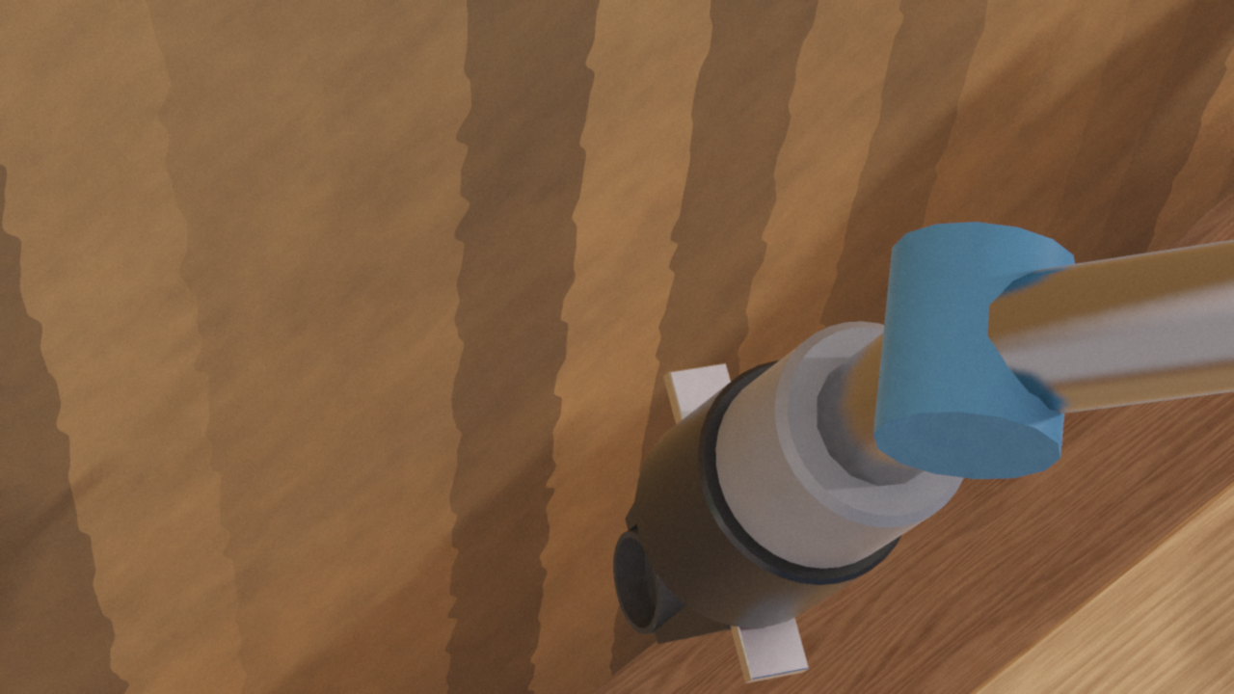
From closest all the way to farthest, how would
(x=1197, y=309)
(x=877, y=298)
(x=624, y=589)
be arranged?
(x=1197, y=309) → (x=624, y=589) → (x=877, y=298)

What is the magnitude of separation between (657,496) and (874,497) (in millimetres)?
101

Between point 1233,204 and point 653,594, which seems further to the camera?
point 1233,204

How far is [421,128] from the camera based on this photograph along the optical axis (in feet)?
4.522

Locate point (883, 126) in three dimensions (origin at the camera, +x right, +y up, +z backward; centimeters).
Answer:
(11.7, 9.7, -177.7)

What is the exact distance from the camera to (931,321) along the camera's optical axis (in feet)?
3.922

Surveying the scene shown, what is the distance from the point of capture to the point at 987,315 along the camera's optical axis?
46.93 inches

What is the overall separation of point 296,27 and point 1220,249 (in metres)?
0.290

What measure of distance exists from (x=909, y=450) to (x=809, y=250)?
0.645 meters

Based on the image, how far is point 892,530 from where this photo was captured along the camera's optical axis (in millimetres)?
1277

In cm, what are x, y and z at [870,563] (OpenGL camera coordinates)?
(8.3, -7.1, -132.4)

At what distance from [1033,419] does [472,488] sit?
626mm

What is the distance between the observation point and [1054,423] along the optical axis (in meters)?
1.195

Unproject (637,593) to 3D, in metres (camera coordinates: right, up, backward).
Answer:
(0.007, -0.089, -1.461)

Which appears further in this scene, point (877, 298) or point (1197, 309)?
point (877, 298)

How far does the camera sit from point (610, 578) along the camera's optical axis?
210.4 centimetres

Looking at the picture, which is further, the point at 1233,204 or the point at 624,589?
the point at 1233,204

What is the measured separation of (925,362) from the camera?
3.908ft

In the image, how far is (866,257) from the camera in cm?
193.9

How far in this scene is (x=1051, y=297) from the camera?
3.873 ft

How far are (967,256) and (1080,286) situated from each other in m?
0.039

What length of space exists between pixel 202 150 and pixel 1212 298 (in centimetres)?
32.3

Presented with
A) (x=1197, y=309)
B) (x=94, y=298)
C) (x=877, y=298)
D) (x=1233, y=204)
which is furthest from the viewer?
(x=1233, y=204)
